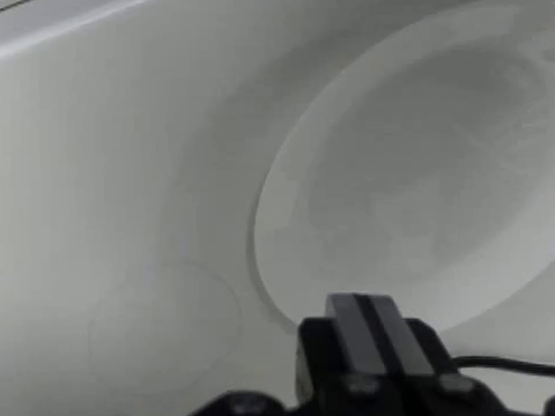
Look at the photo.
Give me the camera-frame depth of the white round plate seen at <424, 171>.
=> 0.381 meters.
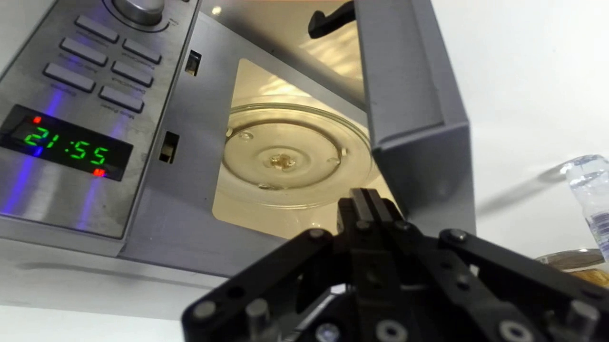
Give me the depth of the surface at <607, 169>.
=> 0.526 meters.
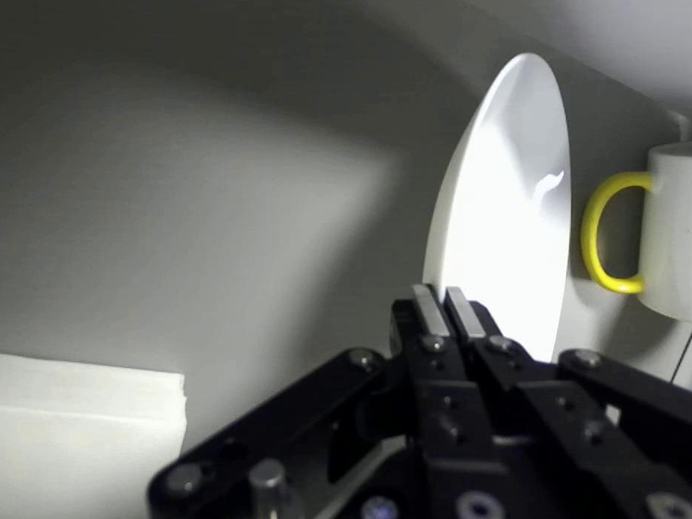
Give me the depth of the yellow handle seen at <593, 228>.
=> 0.318 meters.
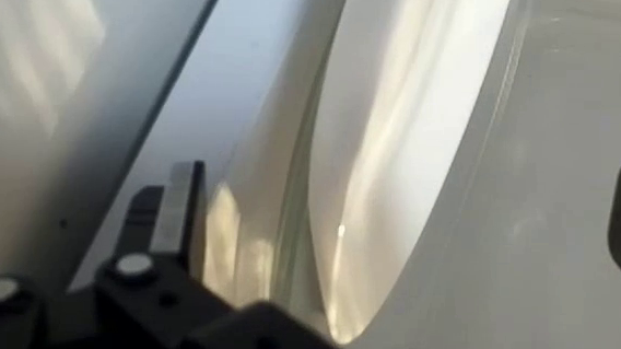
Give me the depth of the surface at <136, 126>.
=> 0.220 meters.
